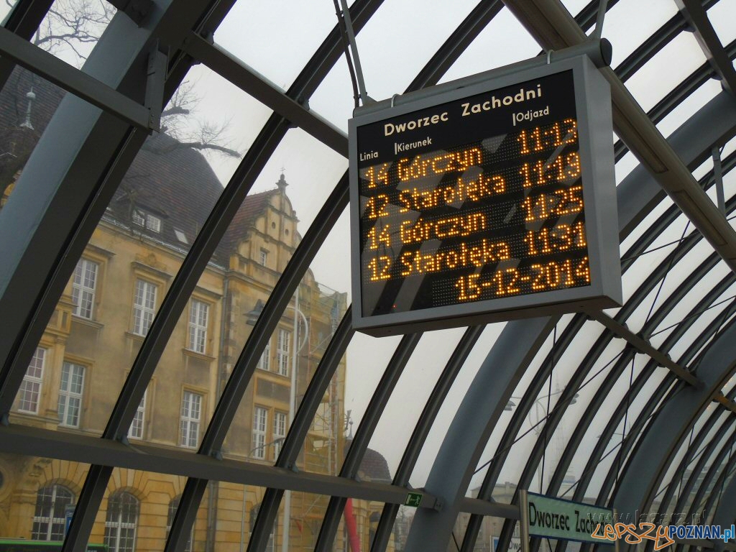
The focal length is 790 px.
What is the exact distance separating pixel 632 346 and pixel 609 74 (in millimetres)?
10711

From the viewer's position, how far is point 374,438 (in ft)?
36.3

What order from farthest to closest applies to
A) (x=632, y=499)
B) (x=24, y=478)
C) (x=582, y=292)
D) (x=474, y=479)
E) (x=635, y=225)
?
1. (x=632, y=499)
2. (x=474, y=479)
3. (x=635, y=225)
4. (x=24, y=478)
5. (x=582, y=292)

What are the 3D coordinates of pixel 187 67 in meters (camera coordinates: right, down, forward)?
(-1.52, -1.76, 6.62)

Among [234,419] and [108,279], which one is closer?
[108,279]

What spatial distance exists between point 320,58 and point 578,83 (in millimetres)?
3633

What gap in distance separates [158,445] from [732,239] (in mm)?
7559

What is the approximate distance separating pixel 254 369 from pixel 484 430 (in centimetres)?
476

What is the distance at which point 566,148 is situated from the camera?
14.5ft

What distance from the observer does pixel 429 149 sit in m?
4.81

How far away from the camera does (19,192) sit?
6.10 metres

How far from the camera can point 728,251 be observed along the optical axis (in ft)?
35.2

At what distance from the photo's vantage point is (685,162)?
36.2 feet

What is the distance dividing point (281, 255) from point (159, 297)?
63.1 inches

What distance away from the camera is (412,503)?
449 inches

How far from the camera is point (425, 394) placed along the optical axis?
11984 mm

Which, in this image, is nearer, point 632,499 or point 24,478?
point 24,478

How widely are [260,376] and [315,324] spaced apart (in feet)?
3.17

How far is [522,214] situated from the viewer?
447 cm

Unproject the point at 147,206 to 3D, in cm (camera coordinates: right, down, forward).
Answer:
(-206, -65, 735)

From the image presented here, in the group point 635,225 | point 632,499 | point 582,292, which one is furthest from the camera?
point 632,499

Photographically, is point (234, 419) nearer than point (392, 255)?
No

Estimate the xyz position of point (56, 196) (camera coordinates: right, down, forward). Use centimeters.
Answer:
(-237, -60, 598)
